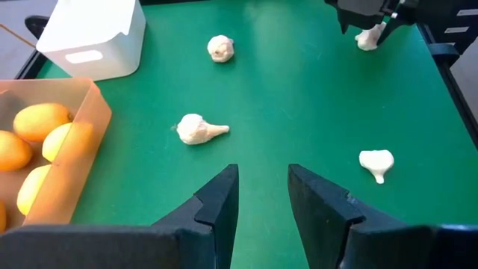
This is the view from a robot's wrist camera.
Prompt: Counting sideways only, which of the orange fruit at column 16, row 149 or the garlic bulb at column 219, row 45 sits farther from the right side of the frame?
[1] the garlic bulb
[2] the orange fruit
Response: [2] the orange fruit

Prompt: If you cropped rows off the top of the photo one at a time, which of the garlic bulb or the orange fruit at column 16, row 149 would disappear first?
[1] the orange fruit
[2] the garlic bulb
Response: [2] the garlic bulb

Prompt: If the garlic bulb is struck on the side facing toward the orange fruit at column 16, row 149, which way does it get knocked from the camera's view, right or left?
[1] left
[2] right
Response: [2] right

Prompt: If the robot collected items in top-down order as shown in the photo, which of the garlic bulb or the orange fruit at column 16, row 149 would be collected earlier?
[1] the orange fruit
[2] the garlic bulb
Response: [2] the garlic bulb

